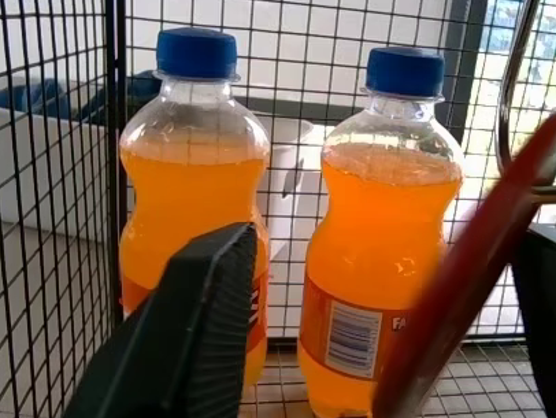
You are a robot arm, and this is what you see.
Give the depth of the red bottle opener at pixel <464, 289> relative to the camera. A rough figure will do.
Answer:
8 centimetres
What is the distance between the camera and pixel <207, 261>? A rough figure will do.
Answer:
8 centimetres
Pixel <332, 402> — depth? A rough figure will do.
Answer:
24 centimetres
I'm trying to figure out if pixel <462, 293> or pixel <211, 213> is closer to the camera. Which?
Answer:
pixel <462, 293>
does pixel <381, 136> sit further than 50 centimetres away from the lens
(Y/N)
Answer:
N
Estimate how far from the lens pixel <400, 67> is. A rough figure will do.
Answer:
20 centimetres
